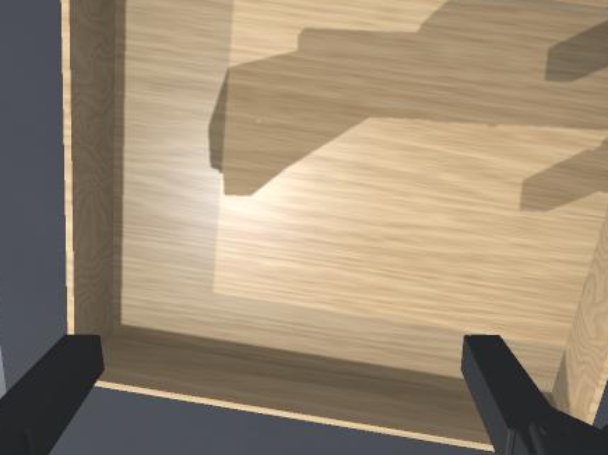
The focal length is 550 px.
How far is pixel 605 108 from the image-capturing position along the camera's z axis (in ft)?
0.63

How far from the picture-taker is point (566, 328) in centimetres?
22.0

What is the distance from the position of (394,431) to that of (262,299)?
74mm

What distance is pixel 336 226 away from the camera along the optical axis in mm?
218

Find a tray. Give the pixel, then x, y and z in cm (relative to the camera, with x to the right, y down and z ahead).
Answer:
[359, 177], at (2.2, -1.9, 21.1)

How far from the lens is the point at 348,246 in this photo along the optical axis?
0.723 ft

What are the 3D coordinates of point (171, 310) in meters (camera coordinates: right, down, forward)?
(-0.057, 0.036, 0.240)

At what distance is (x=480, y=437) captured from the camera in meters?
0.21

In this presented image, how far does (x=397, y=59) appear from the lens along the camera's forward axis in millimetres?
195

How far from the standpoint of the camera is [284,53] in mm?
199

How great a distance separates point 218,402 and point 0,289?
11.5cm

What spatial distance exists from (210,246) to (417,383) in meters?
0.10

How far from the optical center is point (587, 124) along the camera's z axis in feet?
0.64

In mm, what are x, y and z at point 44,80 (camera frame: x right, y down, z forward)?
(-101, -57, 217)
